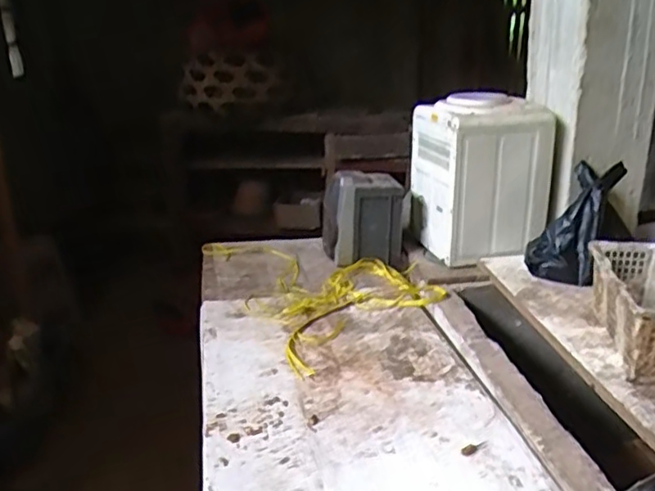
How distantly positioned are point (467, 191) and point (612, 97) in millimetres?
451

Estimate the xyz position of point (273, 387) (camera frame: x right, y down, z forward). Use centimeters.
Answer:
(-10.7, 28.0, 121.0)

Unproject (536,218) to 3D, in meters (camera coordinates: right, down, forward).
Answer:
(0.584, -0.077, 1.713)

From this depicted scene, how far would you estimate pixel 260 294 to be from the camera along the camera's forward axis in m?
1.639

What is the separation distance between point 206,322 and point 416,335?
497 millimetres

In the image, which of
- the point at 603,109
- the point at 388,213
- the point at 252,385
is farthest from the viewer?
the point at 388,213

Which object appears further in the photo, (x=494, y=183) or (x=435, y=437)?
(x=494, y=183)

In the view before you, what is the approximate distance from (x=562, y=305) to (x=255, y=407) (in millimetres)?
775

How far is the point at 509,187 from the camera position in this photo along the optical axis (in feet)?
5.512

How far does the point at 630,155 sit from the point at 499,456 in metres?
1.056

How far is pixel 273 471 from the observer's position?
99.0 cm

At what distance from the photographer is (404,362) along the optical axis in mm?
1317

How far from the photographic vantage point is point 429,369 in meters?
1.290

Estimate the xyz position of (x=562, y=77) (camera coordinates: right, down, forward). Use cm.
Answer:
(64.7, -46.3, 168.8)

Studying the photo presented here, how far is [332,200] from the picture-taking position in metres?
1.794

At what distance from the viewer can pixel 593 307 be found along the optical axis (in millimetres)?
1398

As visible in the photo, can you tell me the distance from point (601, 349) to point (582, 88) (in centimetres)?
74.6

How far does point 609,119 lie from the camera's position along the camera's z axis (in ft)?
5.415

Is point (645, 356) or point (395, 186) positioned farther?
point (395, 186)

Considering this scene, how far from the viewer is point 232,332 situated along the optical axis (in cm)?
142.6

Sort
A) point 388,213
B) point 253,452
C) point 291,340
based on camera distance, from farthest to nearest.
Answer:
point 388,213 > point 291,340 > point 253,452

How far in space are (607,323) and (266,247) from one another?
3.354 ft
